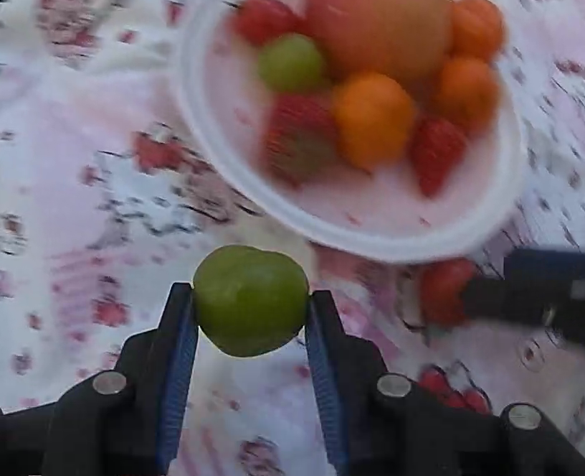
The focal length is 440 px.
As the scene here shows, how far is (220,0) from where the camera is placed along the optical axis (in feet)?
0.681

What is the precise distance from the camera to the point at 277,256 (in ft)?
0.407

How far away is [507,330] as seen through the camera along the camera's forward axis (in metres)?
0.213

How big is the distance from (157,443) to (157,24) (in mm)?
198

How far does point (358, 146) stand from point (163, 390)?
0.474ft

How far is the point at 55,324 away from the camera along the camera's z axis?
0.156m

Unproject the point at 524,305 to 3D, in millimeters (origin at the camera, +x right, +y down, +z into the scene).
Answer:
(84, 26, 143)

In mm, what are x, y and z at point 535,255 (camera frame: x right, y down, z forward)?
(117, 11, 190)

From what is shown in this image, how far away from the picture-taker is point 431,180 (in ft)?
0.710

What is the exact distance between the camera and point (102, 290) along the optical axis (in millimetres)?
166

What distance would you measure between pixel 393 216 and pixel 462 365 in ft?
0.267

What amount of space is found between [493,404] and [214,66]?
0.220 m

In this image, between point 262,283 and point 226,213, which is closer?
point 262,283

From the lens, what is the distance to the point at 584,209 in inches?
9.65

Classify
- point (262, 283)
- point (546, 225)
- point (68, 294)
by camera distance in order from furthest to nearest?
point (546, 225)
point (68, 294)
point (262, 283)

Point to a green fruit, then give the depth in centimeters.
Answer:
(250, 301), 11.3 centimeters

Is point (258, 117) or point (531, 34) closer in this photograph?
point (258, 117)

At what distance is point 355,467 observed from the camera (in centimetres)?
6.9
